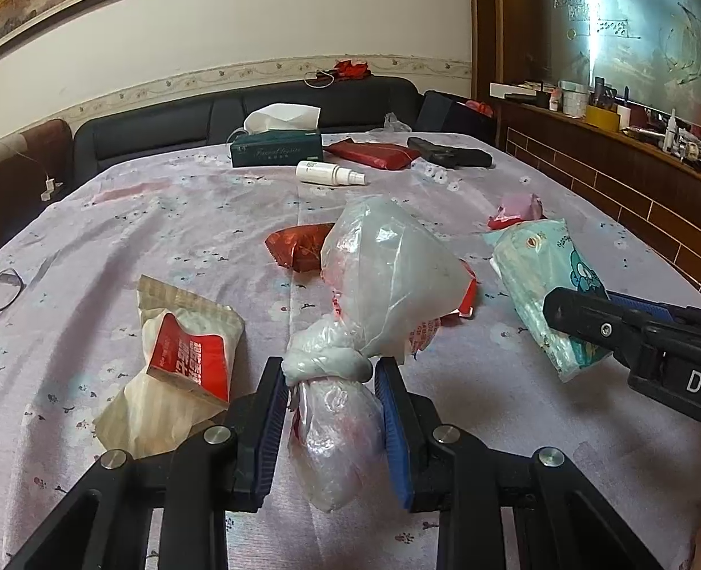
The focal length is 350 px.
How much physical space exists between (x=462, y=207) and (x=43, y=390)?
1.401 feet

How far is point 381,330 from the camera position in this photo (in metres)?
0.106

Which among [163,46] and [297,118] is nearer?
[297,118]

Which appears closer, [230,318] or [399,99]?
[230,318]

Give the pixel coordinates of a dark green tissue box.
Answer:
(277, 142)

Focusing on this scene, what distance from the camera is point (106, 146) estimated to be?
1.334 meters

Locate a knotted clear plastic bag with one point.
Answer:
(380,285)

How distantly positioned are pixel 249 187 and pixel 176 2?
1689 millimetres

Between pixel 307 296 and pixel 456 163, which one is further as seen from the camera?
pixel 456 163

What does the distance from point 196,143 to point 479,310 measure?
5.087ft

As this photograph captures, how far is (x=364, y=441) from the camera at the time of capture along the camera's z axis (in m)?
0.092

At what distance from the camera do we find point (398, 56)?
1534 millimetres

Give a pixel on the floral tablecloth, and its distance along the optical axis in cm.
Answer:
(106, 216), 39.5 cm

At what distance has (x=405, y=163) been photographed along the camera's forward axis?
0.522 metres

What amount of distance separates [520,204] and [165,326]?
0.323 m

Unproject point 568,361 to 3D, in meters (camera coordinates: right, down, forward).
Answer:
(0.098, 0.034, 0.133)

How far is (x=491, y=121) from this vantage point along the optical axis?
4.185 ft

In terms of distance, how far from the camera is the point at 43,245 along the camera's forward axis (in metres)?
0.330

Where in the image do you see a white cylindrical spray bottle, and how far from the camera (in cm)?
(329, 174), 44.4 cm

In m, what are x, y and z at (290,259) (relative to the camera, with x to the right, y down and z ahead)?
(-0.044, -0.019, 0.257)

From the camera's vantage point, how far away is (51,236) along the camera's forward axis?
35.4 centimetres

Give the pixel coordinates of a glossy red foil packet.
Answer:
(297, 245)
